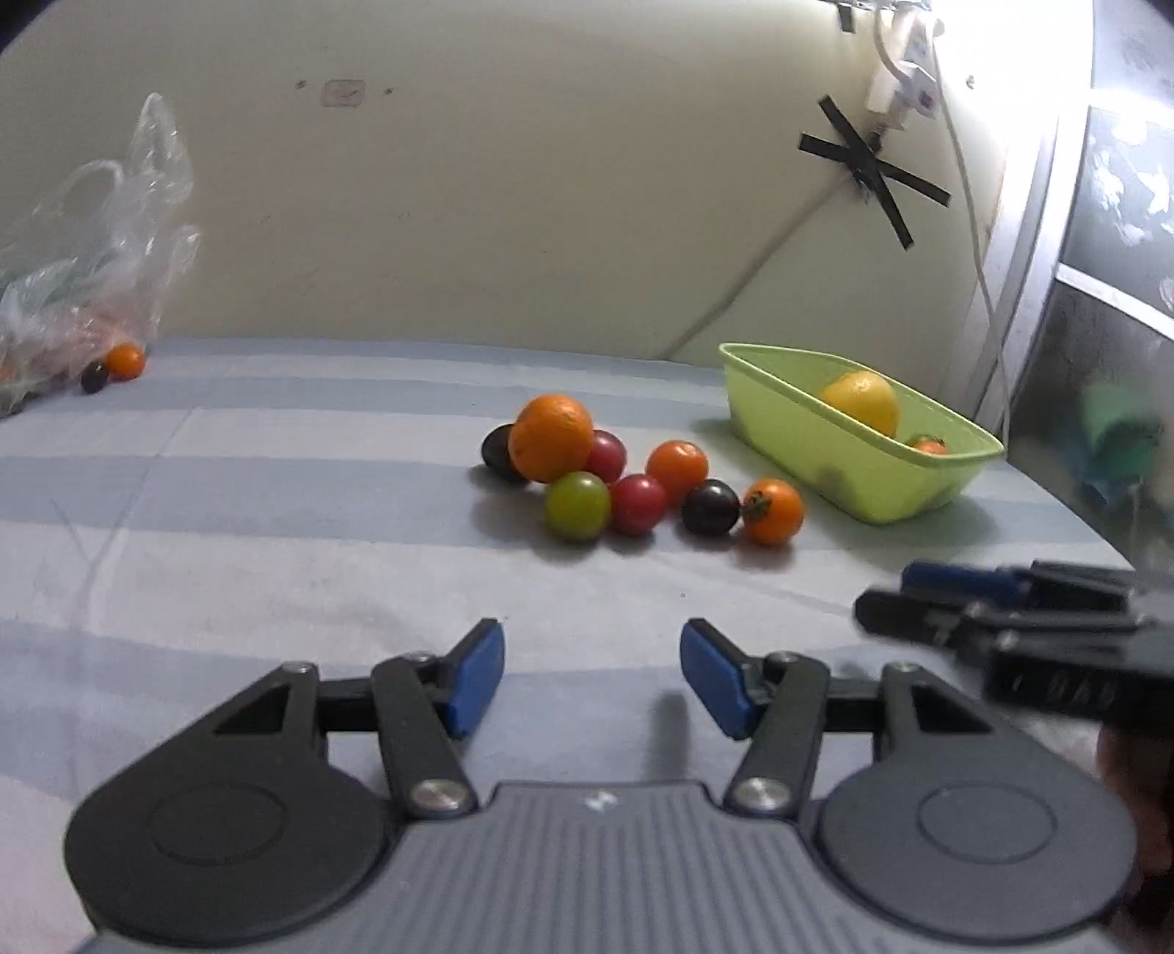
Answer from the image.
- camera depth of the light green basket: 29.0 centimeters
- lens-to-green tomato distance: 20.7 centimeters
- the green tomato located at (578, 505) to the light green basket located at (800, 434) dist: 15.1 centimeters
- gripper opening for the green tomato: 2.5 centimeters
